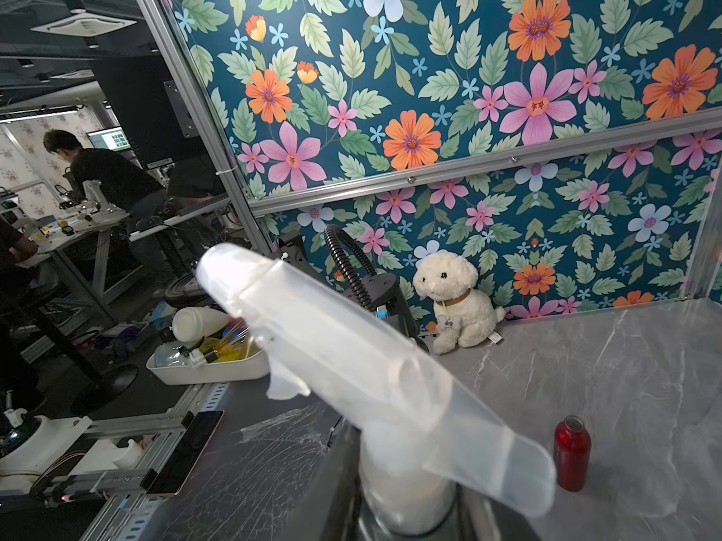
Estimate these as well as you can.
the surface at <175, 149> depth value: 764 mm.
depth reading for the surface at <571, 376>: 574 mm.
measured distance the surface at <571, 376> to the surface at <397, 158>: 551 mm.
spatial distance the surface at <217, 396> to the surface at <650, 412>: 933 mm.
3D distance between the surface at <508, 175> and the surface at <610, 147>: 190 mm.
